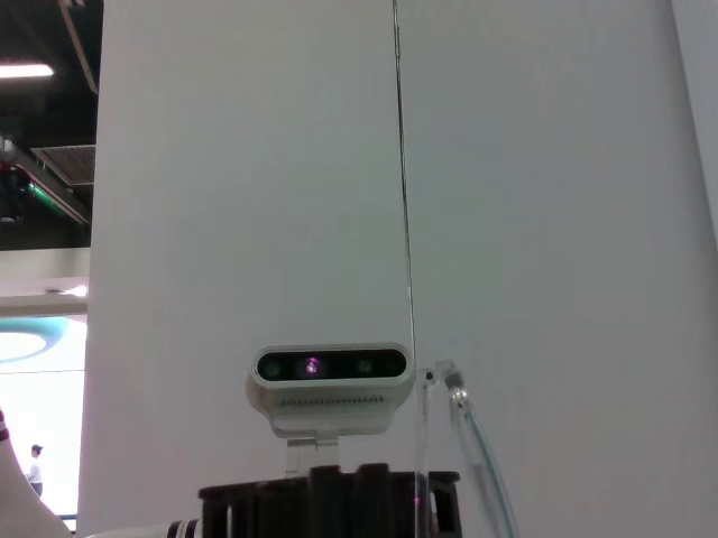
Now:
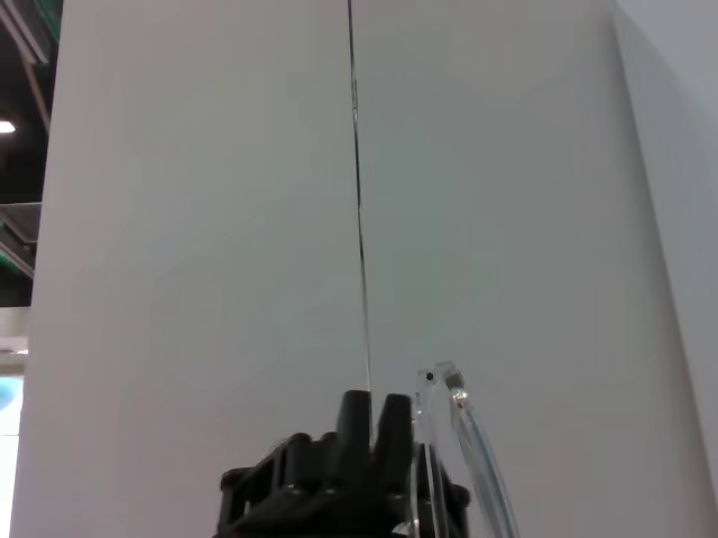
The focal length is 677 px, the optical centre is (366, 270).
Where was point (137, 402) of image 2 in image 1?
[193, 345]
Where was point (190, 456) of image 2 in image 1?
[243, 395]
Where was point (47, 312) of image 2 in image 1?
[106, 259]
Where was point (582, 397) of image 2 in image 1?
[621, 344]
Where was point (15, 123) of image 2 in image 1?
[52, 67]
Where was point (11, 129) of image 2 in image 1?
[49, 72]
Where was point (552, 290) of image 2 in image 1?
[593, 239]
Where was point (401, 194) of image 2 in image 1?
[443, 143]
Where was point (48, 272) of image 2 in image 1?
[105, 222]
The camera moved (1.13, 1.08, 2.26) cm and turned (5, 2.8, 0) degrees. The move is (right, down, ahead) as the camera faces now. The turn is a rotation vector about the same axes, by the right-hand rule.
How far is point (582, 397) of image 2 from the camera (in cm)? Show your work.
In image 1: (621, 344)
Lens distortion: small
With the camera's turn undone = (621, 344) rotated by (-5, -2.8, 0) degrees = (587, 403)
Shift in y = 403 - 397 = 6 px, too small to triangulate
Depth ≈ 79.6 cm
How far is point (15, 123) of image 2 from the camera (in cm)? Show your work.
In image 1: (52, 67)
Lens distortion: small
With the camera's turn undone = (52, 67) rotated by (-5, -2.8, 0) degrees = (18, 126)
Shift in x = 18 - 15 = 3 px, too small to triangulate
Depth ≈ 410.5 cm
